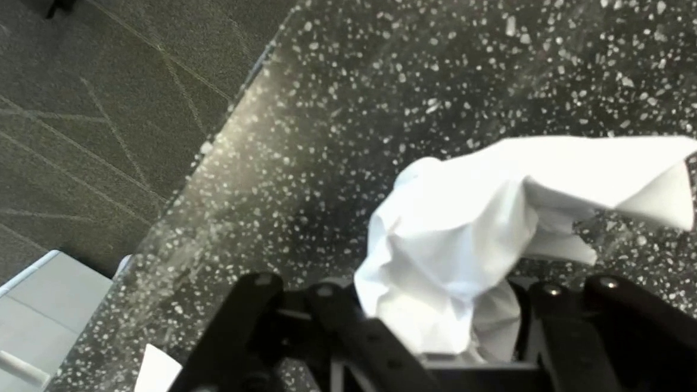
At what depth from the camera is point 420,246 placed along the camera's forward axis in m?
0.12

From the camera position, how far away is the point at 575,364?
8.2 centimetres

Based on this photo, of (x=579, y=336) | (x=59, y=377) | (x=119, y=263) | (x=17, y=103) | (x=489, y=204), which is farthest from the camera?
(x=119, y=263)

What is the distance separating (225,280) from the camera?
0.17 meters

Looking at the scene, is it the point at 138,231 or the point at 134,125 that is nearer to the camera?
the point at 134,125

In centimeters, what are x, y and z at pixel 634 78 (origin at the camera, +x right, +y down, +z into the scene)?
(9.4, -3.8, 14.6)

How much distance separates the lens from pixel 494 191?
0.378 feet

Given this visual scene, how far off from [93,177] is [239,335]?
44.39 inches

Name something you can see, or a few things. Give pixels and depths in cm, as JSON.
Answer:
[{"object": "crumpled white tissue", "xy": [462, 233], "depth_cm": 11.5}]

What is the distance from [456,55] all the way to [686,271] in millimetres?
123

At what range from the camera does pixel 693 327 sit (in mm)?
102

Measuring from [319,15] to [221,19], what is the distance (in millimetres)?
896

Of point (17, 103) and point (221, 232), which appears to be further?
point (17, 103)

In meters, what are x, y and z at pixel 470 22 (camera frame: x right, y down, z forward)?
(0.039, -0.055, 0.140)

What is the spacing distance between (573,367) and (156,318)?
0.15m

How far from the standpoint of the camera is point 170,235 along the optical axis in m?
0.16

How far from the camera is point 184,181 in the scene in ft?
0.52

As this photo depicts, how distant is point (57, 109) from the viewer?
39.22 inches
